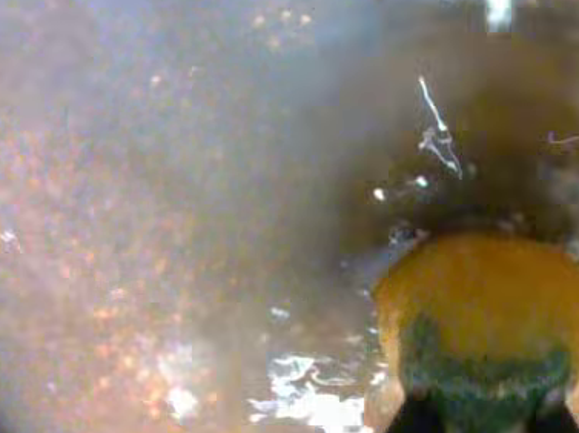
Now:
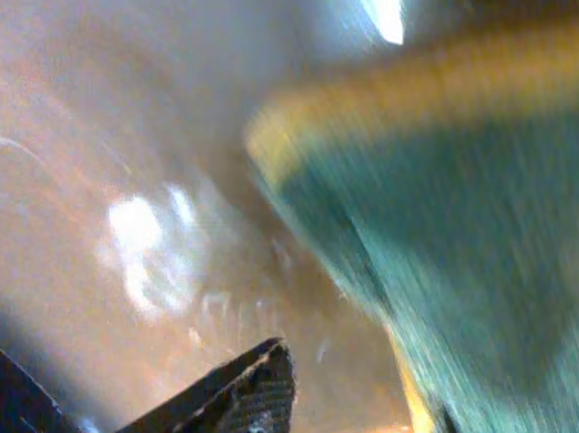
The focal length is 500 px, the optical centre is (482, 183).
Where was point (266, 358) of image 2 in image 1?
on the gripper
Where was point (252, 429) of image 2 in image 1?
on the gripper
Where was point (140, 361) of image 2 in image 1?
out of view
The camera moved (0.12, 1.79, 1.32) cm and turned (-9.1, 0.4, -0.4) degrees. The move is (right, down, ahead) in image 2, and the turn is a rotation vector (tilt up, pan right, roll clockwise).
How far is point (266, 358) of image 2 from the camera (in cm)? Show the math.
In image 1: it moves with the camera, so can't triangulate
Estimated depth: about 8.4 cm
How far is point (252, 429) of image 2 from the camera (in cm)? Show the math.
In image 1: it moves with the camera, so can't triangulate
Estimated depth: about 8.0 cm
